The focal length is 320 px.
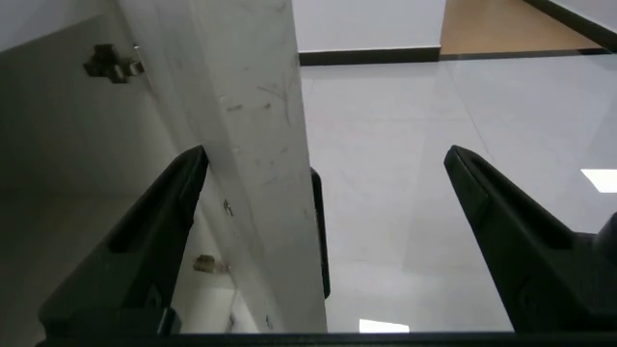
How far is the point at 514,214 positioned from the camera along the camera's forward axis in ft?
0.291

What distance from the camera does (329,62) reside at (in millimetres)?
1591

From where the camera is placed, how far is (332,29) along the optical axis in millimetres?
1498

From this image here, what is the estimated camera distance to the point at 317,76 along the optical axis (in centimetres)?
148.2

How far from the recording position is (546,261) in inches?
2.88

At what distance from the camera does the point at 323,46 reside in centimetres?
157.2

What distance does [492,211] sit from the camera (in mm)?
96

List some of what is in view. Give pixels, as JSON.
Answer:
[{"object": "open cabinet door", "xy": [260, 145]}]

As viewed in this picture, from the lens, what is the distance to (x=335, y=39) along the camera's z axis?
60.51 inches
